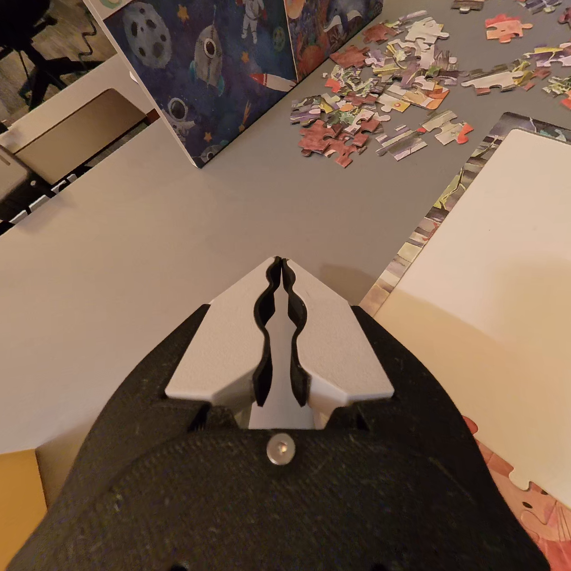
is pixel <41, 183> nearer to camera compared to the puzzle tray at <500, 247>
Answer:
No.
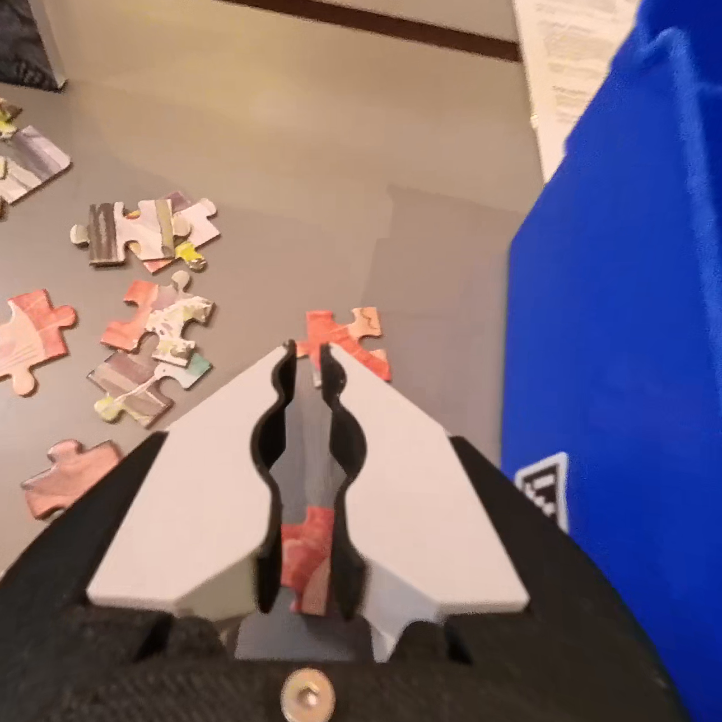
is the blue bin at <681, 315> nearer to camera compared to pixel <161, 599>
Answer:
No.
